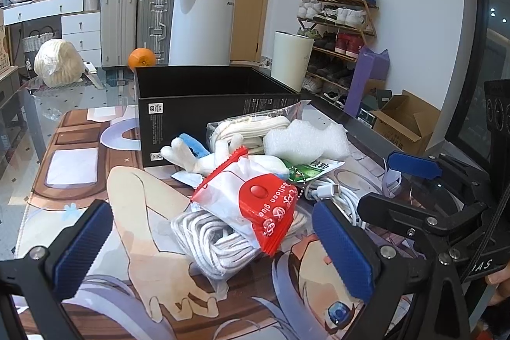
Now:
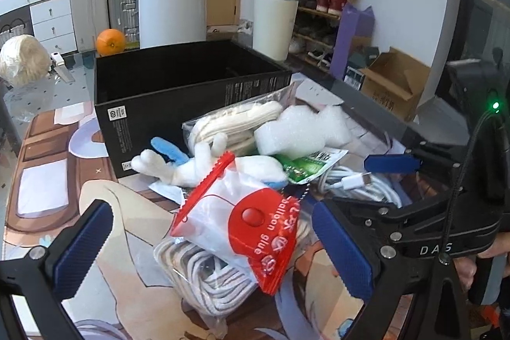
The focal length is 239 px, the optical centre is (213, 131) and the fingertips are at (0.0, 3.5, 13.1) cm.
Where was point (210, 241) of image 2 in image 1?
[223, 207]
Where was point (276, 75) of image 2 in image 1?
[287, 96]
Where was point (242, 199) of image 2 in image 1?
[251, 179]
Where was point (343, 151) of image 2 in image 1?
[340, 162]
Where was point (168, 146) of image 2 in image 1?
[193, 141]
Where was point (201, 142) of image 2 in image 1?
[221, 140]
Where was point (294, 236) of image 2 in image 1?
[291, 213]
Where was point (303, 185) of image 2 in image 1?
[301, 183]
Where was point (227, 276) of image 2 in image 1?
[233, 241]
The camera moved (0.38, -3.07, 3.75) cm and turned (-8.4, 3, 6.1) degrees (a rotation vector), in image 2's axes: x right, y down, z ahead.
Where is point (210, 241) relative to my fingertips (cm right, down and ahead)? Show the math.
Same point in image 1: (223, 207)
Lens distortion: too large to triangulate
Depth by eye ≈ 11.2 cm
Right of the camera ≈ -0.1 cm
Down from the camera ≈ 5.6 cm
From the fingertips = (right, down, depth) - fingertips = (-0.1, 5.6, 11.2) - (0.0, 3.5, 13.1) = (-0.1, 2.1, -1.9) cm
Between the fingers? maybe
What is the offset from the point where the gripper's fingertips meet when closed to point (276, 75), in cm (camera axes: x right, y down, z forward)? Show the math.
Same point in image 1: (287, 96)
Lens distortion: small
With the camera's turn undone = (287, 96) rotated by (8.4, -3, -6.1) degrees = (270, 53)
Shift in y = 53 - 75 = -22 px
Pixels from centre = 53 - 131 = -78 px
Depth = (focal length · move down - pixels from centre · move ahead) / shift = (239 · (-3.07) - (-78) · 3.75) / (-22) = (-733.73 - (-292.5)) / (-22) = -441.23 / (-22) = 20.1 cm
Right of the camera ≈ 5.5 cm
Down from the camera ≈ -5.0 cm
From the fingertips = (right, down, depth) - fingertips = (5.5, -5.0, 20.1) - (0.0, 3.5, 13.1) = (5.5, -8.5, 7.0) cm
Between the fingers? no
